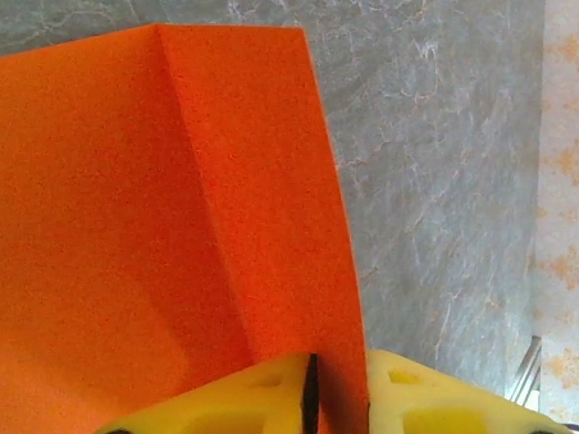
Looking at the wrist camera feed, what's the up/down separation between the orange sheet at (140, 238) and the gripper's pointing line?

8 millimetres up

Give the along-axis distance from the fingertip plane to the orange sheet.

36 millimetres

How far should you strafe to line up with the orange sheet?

49 millimetres left

